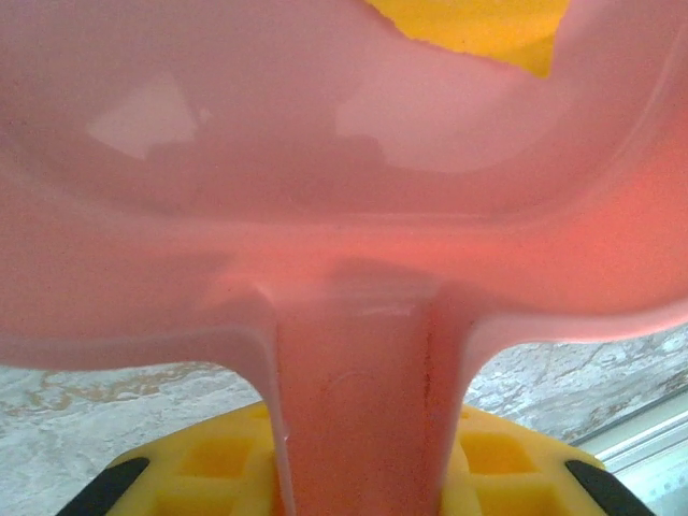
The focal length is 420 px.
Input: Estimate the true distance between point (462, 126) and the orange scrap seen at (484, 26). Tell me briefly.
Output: Looks like 1.7 centimetres.
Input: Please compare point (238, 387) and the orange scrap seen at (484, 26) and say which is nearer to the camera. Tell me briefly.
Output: The orange scrap seen at (484, 26), it seems.
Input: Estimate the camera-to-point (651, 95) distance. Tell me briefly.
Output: I'd say 7.6 centimetres.
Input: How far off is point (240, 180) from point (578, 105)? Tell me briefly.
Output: approx 6.6 centimetres
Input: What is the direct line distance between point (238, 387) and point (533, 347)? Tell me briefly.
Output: About 11.3 centimetres apart.
